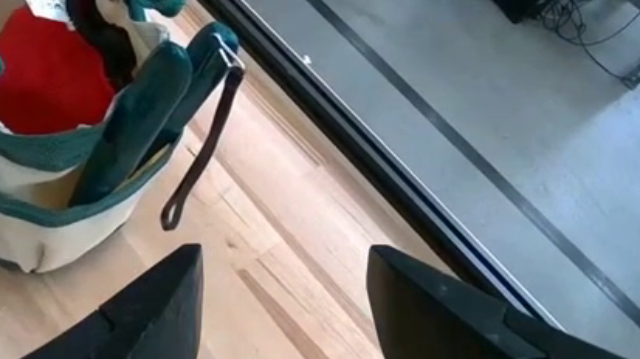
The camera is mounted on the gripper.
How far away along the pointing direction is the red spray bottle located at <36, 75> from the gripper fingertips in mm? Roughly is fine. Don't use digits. One hundred forty-eight millimetres.
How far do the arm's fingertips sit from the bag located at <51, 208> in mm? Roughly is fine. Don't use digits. One hundred twenty-eight millimetres.
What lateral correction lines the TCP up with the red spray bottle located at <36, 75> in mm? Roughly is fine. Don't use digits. One hundred thirteen millimetres left.
